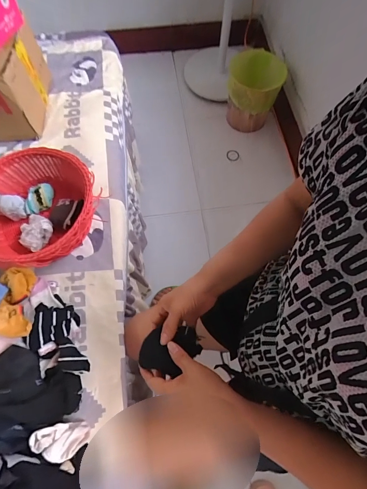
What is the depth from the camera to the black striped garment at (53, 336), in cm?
57.5
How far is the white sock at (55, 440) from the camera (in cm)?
52.3
